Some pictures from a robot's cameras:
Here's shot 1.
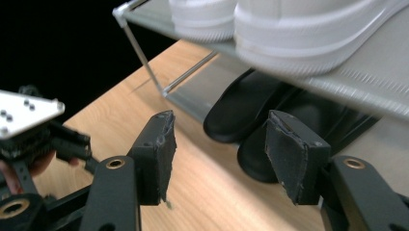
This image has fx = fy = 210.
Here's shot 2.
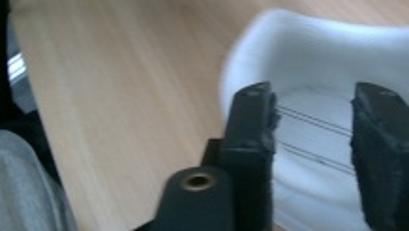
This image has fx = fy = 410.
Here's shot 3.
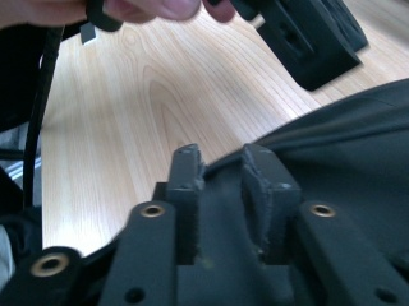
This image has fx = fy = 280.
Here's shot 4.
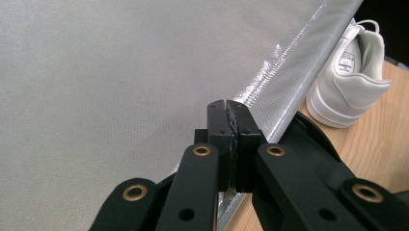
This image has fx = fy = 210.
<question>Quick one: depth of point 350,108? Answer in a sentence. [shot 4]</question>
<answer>It's roughly 299 millimeters from the lens.</answer>
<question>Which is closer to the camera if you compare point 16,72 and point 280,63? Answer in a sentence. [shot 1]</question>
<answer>The closer one is point 280,63.</answer>
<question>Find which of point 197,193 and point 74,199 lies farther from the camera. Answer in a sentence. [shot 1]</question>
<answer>Point 197,193 is deeper.</answer>
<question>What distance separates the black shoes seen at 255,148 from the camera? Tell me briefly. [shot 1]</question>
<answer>299 millimeters from the camera.</answer>
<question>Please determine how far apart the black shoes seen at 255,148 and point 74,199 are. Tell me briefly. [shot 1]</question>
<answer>~261 millimeters</answer>
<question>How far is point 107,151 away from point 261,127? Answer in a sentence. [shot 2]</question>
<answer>My estimate is 208 millimeters.</answer>
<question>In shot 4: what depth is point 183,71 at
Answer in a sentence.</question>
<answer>I'd say 149 millimeters.</answer>
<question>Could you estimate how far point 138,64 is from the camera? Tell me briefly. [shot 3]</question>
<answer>About 302 millimeters.</answer>
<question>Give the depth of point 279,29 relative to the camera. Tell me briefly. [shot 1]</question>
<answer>Roughly 137 millimeters from the viewpoint.</answer>
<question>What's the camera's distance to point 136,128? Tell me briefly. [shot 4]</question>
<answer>Close to 123 millimeters.</answer>
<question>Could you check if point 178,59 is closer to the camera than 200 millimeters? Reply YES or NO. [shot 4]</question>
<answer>YES</answer>
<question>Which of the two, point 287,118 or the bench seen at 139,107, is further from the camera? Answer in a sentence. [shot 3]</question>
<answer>The bench seen at 139,107 lies farther out.</answer>
